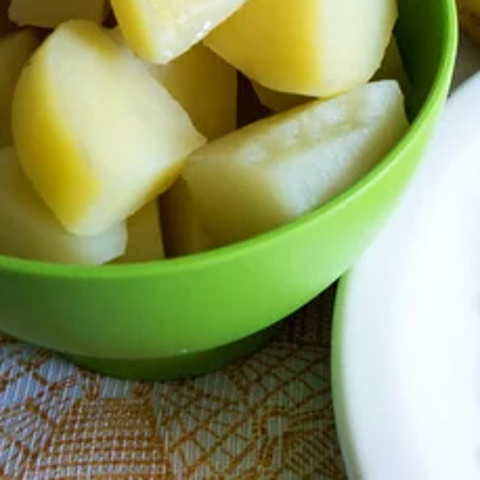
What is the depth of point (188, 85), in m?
0.280
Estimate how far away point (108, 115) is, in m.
0.251
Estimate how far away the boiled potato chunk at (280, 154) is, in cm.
26.3
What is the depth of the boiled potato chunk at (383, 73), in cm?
30.0
